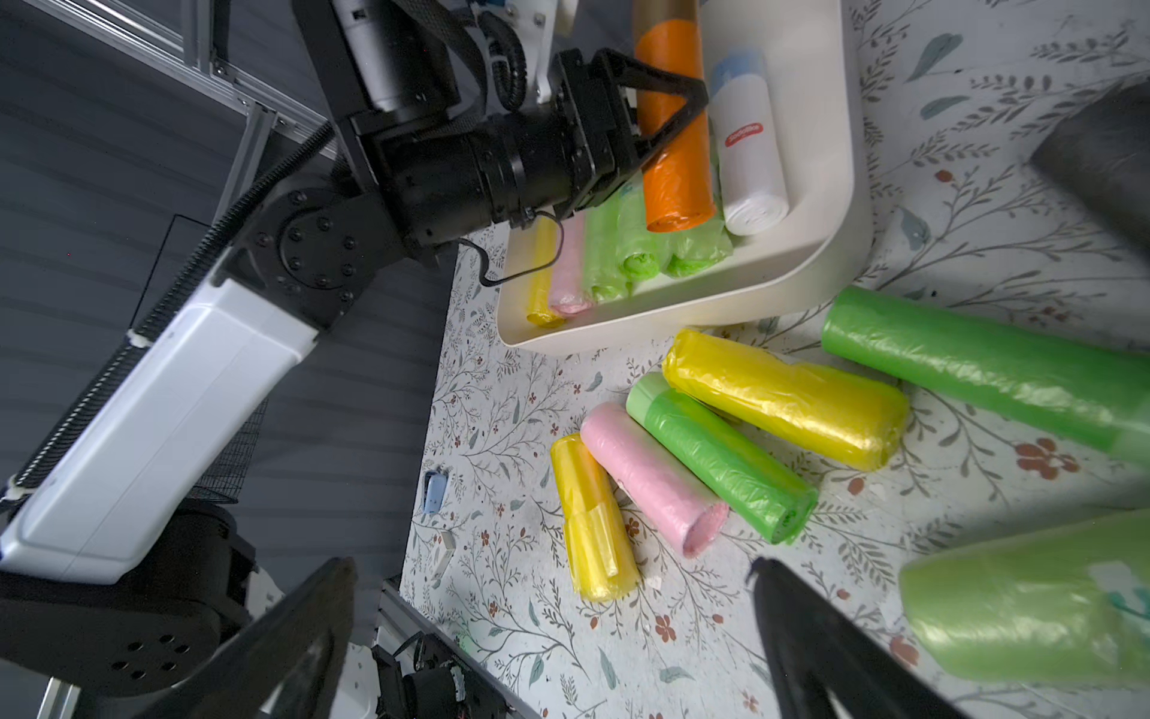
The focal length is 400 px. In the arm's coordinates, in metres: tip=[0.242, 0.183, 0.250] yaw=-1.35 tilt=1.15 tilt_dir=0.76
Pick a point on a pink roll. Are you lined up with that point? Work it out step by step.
Pink roll: pixel (684, 510)
Spot straight below the gripper: (868, 570)
Gap right in the image ≈ -0.088 m
Gap up in the image ≈ 0.034 m
Image right, in the arm's axes = (cos(yaw), sin(yaw)) = (cos(-1.35), sin(-1.35)) = (0.219, -0.976)
Image up, in the arm's axes = (-sin(yaw), cos(yaw)) = (0.976, 0.219)
Move = gap right × image right + gap up × image up = -0.088 × (0.219, -0.976) + 0.034 × (0.976, 0.219) = (0.014, 0.093) m
New position = tip + move = (0.242, 0.183) + (0.014, 0.093) = (0.256, 0.276) m
Distance to move = √(0.014² + 0.093²) = 0.094 m
Lined up (within 0.02 m)? 0.094 ≥ 0.02, so no
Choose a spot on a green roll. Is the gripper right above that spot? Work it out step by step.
Green roll: pixel (964, 350)
Spot straight below the gripper: (868, 570)
Gap right in the image ≈ 0.077 m
Gap up in the image ≈ 0.095 m
Image right, in the arm's axes = (cos(yaw), sin(yaw)) = (cos(-1.35), sin(-1.35)) = (0.219, -0.976)
Image up, in the arm's axes = (-sin(yaw), cos(yaw)) = (0.976, 0.219)
Move = gap right × image right + gap up × image up = 0.077 × (0.219, -0.976) + 0.095 × (0.976, 0.219) = (0.110, -0.054) m
New position = tip + move = (0.242, 0.183) + (0.110, -0.054) = (0.352, 0.129) m
Distance to move = √(0.110² + (-0.054)²) = 0.123 m
Lined up (within 0.02 m)? 0.123 ≥ 0.02, so no
